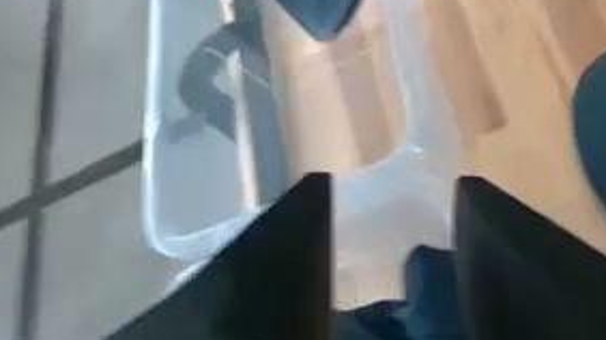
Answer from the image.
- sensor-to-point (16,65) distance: 2.76 m.
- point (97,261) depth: 2.04 m.
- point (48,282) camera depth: 2.11 m.
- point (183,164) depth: 0.53 m.
